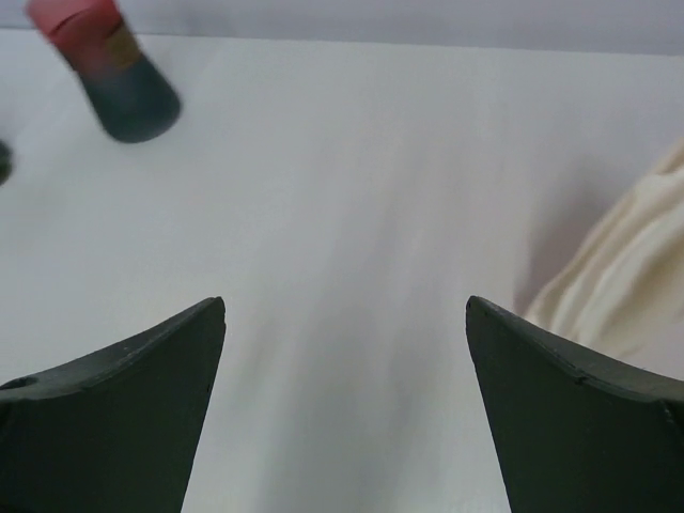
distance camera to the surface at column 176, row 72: 50.2 centimeters.
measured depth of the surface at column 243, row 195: 39.2 centimeters.
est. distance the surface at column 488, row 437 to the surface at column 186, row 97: 45.6 centimeters.
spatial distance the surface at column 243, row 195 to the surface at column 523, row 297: 25.8 centimeters.
